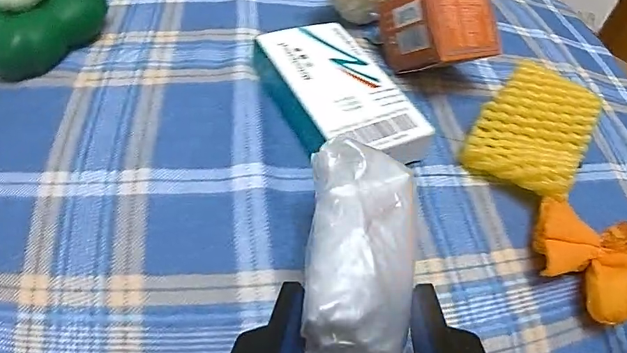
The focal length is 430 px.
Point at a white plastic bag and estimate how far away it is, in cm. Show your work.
Pixel: (362, 231)
Opposite edges: (306, 254), (414, 261)
Size in the image = sqrt((414 - 306)^2 + (261 - 254)^2) = 108 px
Physical size ≈ 3.1 cm
Depth = focal length * physical size / size in the image = 430 * 3.1 / 108 = 12.3 cm
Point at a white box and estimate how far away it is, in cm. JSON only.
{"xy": [327, 87], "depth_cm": 18.8}
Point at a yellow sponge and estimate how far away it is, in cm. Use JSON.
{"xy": [529, 137], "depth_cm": 20.5}
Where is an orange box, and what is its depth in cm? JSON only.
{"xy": [439, 21], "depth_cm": 20.2}
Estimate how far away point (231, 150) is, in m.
0.179
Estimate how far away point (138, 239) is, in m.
0.144
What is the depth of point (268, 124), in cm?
19.3
